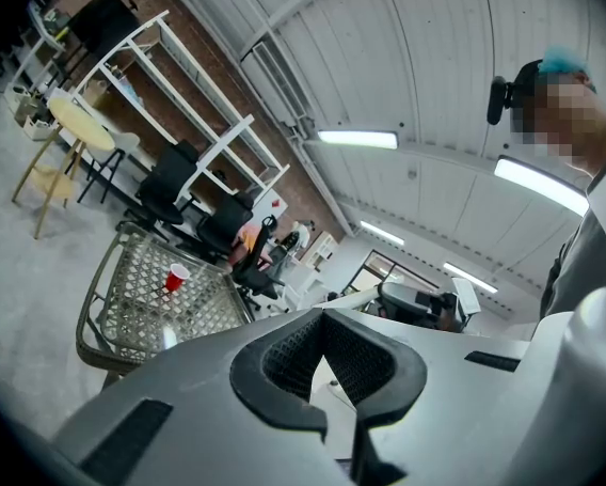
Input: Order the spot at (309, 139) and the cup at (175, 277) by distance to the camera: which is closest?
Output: The cup at (175, 277).
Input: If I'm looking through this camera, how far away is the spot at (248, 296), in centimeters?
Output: 198.2 centimeters.
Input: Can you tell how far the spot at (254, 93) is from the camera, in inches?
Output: 83.1 inches.
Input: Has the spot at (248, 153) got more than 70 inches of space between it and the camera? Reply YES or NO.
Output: YES.
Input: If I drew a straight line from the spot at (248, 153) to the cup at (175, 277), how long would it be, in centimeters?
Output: 293.7 centimeters.
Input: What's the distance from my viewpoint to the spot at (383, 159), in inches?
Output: 86.2 inches.
